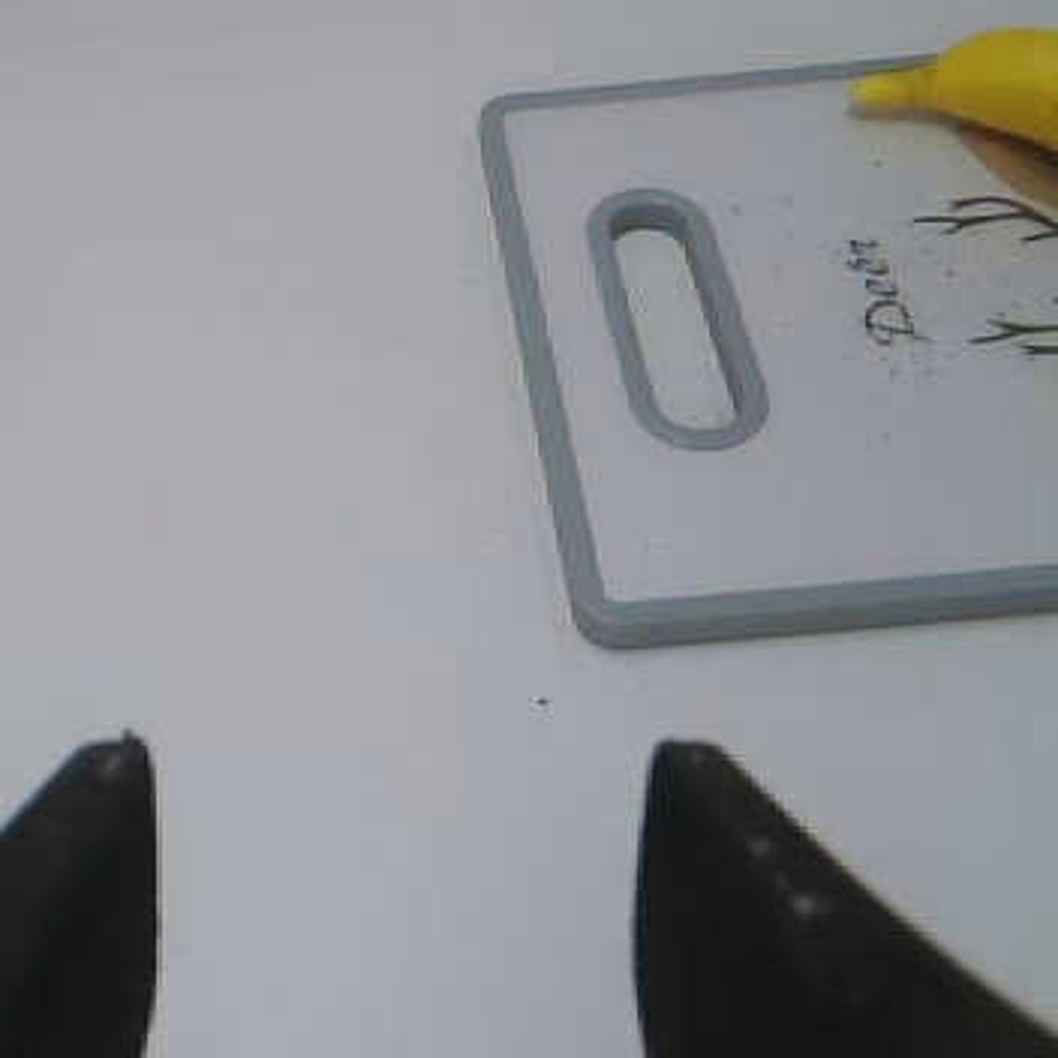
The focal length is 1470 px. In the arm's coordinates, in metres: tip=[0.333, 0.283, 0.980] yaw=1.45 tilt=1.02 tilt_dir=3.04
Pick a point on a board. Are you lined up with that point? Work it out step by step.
Board: at (602, 506)
Spot straight below the gripper: below the picture
Offset right in the picture ≈ 0.055 m
Offset up in the picture ≈ 0.200 m
Picture right, in the arm's axes = (cos(yaw), sin(yaw)) = (cos(1.45), sin(1.45)) = (0.121, 0.993)
Picture up, in the arm's axes = (-sin(yaw), cos(yaw)) = (-0.993, 0.121)
Move = offset right · picture right + offset up · picture up = 0.055 · (0.121, 0.993) + 0.200 · (-0.993, 0.121) = (-0.192, 0.079) m
New position = tip + move = (0.333, 0.283) + (-0.192, 0.079) = (0.141, 0.362) m
Length of the move = √((-0.192)² + 0.079²) = 0.208 m
Lined up (within 0.02 m)? 0.208 ≥ 0.02, so no
